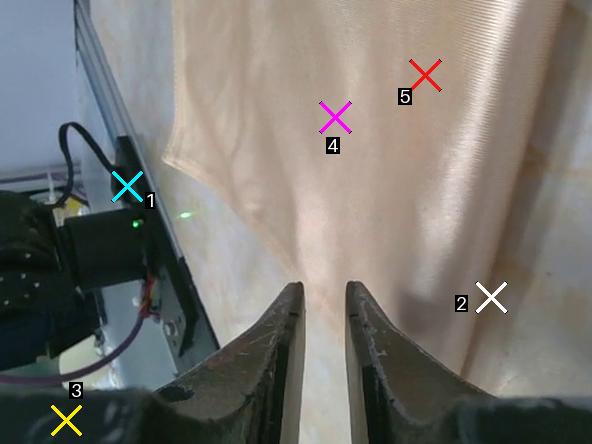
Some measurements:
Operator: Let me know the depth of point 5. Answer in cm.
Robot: 13.8 centimeters
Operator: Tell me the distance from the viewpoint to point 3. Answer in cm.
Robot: 3.4 centimeters
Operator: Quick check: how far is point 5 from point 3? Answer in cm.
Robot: 12.7 centimeters
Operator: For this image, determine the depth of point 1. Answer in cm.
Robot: 48.1 centimeters
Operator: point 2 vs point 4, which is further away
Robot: point 4
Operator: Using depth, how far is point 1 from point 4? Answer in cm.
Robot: 34.4 centimeters
